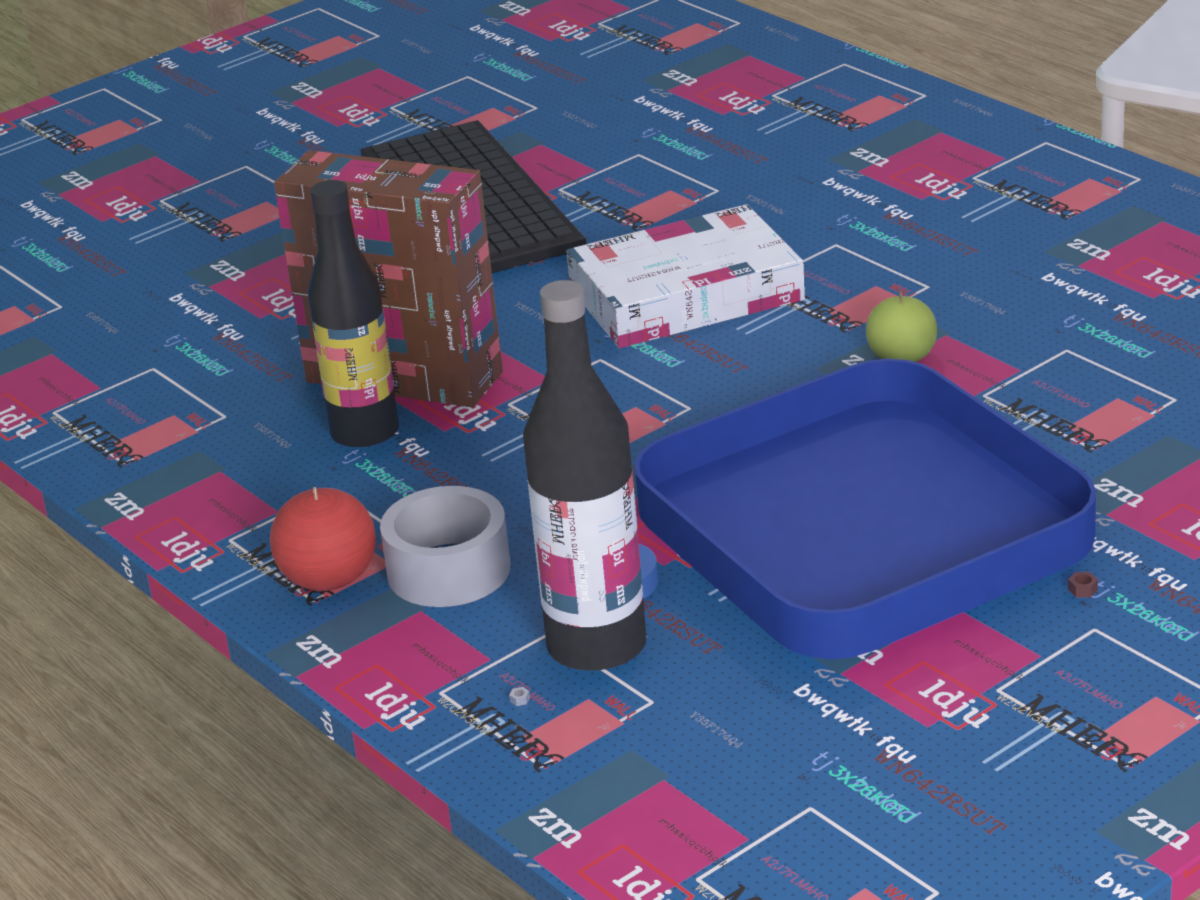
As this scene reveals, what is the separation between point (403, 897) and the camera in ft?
9.37

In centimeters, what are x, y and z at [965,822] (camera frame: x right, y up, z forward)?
(24.7, -25.2, 181.1)

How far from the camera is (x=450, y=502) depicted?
6.970 feet

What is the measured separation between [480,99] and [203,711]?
0.82 meters

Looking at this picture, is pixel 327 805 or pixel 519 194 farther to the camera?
pixel 327 805

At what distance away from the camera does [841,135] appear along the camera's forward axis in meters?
2.71

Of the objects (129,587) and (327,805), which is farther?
(129,587)

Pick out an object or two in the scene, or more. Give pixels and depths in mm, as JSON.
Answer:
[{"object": "nut", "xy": [1083, 584], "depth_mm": 2013}]

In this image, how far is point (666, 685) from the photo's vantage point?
6.449 feet

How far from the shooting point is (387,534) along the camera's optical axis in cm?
207.7

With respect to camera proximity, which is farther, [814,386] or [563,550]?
[814,386]

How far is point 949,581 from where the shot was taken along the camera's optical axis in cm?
199.0

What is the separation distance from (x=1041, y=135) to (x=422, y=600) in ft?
3.09

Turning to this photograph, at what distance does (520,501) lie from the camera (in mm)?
2190

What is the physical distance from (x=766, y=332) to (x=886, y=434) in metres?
0.21

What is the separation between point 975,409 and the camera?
86.18 inches

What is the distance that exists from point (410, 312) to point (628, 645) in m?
0.44

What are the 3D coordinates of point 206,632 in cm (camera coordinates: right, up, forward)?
(-30.8, -14.3, 209.9)
